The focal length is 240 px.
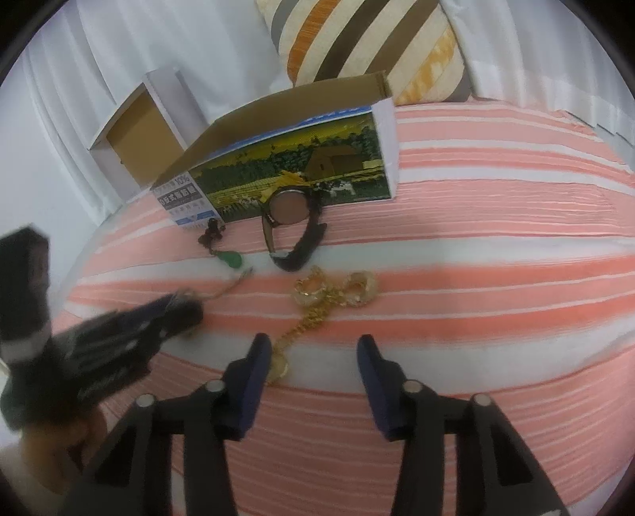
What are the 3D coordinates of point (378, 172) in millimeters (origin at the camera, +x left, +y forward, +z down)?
(-51, 179, -81)

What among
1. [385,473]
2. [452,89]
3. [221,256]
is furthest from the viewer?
[452,89]

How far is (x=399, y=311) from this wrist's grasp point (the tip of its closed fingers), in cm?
5.1

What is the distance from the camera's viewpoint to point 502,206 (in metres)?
0.154

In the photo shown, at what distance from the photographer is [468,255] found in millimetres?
140

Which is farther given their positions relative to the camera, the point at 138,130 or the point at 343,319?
the point at 138,130

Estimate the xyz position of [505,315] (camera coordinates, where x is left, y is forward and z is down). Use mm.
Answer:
(-110, 106, 24)

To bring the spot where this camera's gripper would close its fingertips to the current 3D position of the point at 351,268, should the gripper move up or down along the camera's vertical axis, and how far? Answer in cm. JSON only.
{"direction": "up", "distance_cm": 4.0}

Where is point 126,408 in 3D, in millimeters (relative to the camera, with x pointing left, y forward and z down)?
(167, 143, 120)

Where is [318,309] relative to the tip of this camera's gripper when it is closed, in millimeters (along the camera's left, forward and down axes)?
(-1, 21, -14)

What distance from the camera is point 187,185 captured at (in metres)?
0.227

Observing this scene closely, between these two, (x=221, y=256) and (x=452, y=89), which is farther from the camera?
(x=452, y=89)

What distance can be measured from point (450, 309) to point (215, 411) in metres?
0.127

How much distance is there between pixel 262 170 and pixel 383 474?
0.232 meters

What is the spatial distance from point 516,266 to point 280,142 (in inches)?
7.73

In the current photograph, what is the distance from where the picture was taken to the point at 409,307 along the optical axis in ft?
0.439

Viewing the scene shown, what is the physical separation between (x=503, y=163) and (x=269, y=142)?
0.805 ft

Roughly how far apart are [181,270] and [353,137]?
0.218 m

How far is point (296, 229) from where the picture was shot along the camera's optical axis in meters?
0.213

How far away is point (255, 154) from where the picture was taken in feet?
0.610

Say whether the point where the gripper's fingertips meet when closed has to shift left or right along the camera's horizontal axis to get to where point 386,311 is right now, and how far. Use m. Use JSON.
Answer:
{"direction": "right", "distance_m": 0.042}

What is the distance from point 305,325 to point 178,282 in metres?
0.161

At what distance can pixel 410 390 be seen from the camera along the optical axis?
74mm

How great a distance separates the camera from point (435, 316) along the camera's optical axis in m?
0.124

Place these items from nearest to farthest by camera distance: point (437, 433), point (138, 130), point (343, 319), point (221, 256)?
point (437, 433), point (343, 319), point (221, 256), point (138, 130)

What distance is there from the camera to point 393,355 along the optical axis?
120mm

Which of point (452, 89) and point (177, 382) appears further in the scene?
point (452, 89)
